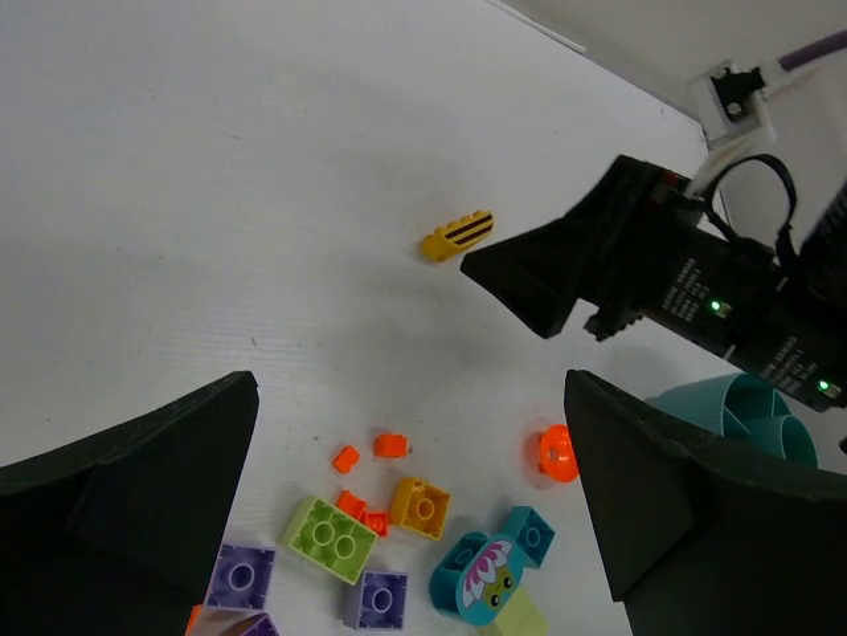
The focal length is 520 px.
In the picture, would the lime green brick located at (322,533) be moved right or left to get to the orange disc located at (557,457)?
Right
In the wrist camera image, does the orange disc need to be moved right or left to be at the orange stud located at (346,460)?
Left
